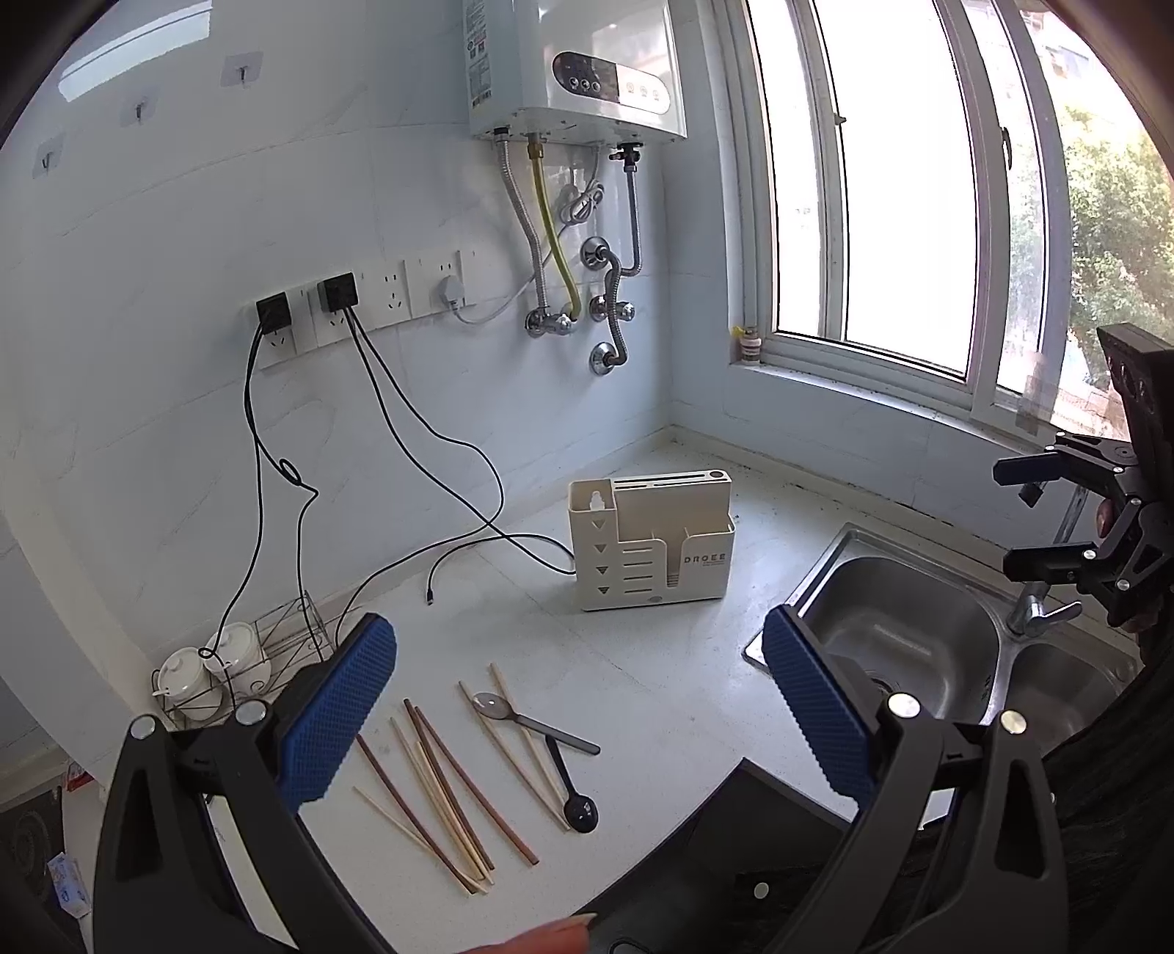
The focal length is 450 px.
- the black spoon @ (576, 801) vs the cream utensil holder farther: The cream utensil holder
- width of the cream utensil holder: 20.8 cm
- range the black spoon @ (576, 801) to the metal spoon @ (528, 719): 12.1 cm
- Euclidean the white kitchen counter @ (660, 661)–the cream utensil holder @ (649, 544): 15.0 cm
